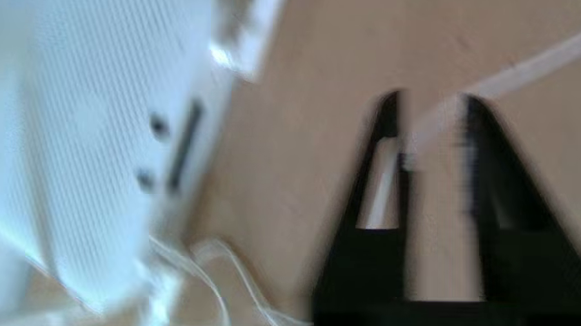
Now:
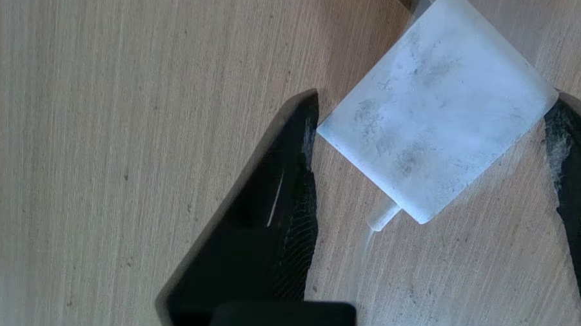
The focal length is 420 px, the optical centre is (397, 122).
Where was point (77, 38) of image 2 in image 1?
out of view
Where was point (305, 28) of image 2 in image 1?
out of view
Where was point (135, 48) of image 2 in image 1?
out of view
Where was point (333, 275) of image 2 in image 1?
[516, 54]
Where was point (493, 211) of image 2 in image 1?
out of view
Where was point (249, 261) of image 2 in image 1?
on the gripper
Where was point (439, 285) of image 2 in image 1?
out of view
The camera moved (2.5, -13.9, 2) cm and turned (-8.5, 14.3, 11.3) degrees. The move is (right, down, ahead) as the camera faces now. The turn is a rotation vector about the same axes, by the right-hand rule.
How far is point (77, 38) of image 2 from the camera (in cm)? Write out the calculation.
Match in image 1: out of view, so can't triangulate
Depth ~ 15.0 cm
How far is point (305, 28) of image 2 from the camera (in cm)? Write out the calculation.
Match in image 1: out of view, so can't triangulate
Depth ~ 15.6 cm
